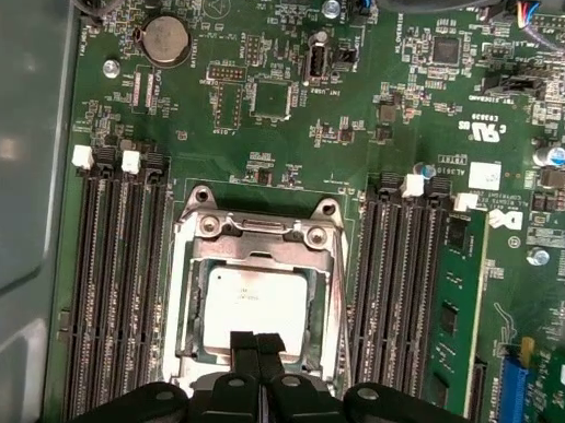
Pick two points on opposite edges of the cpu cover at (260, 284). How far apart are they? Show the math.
Real size ≈ 7.7 cm
Endpoints: (169, 284), (344, 284)
Apparent size = 344 - 169 = 175 px
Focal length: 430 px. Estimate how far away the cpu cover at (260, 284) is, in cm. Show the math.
Depth = focal length × real size / apparent size = 430 × 7.7 / 175 = 18.9 cm
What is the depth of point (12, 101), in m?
0.150
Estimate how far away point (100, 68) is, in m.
0.194
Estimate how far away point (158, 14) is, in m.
0.193
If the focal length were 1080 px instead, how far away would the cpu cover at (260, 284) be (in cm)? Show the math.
Depth = focal length × real size / apparent size = 1080 × 7.7 / 175 = 47.5 cm
